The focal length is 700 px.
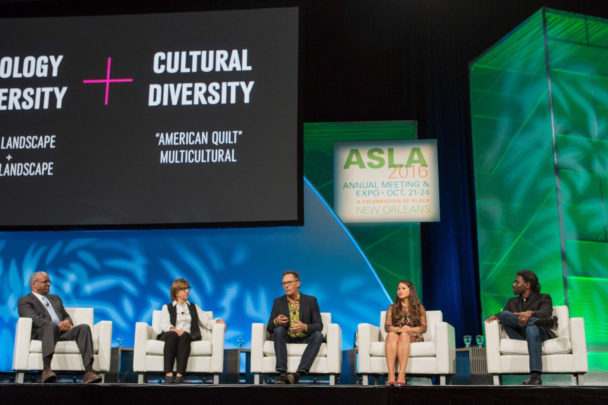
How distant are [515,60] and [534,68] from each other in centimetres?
41

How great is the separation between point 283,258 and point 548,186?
2.26 meters

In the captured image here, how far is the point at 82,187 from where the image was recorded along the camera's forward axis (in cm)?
578

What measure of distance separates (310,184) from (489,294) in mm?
1888

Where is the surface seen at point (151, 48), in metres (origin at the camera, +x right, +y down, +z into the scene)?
(-1.31, -1.33, 6.03)

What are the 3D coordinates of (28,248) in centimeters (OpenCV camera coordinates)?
(-240, 40, 609)

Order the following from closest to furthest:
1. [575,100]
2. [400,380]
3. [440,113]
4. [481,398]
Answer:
1. [481,398]
2. [400,380]
3. [575,100]
4. [440,113]

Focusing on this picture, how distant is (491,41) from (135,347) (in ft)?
15.4

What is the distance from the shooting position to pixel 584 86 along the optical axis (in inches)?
221

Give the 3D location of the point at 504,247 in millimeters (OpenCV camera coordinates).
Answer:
(1782, 401, 6252)

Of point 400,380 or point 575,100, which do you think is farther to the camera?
point 575,100

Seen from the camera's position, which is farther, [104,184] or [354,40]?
[354,40]

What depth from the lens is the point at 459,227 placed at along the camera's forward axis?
6.77 m

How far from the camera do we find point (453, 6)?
7.23 m

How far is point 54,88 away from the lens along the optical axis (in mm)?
5993

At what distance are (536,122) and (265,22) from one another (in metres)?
2.43

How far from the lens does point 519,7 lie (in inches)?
282

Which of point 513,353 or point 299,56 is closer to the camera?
point 513,353

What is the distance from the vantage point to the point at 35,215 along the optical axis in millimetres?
5749

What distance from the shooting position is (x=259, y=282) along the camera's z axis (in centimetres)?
604

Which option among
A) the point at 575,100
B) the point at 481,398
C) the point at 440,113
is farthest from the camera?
the point at 440,113

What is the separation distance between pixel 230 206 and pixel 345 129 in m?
1.90

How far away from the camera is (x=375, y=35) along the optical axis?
7.30 m
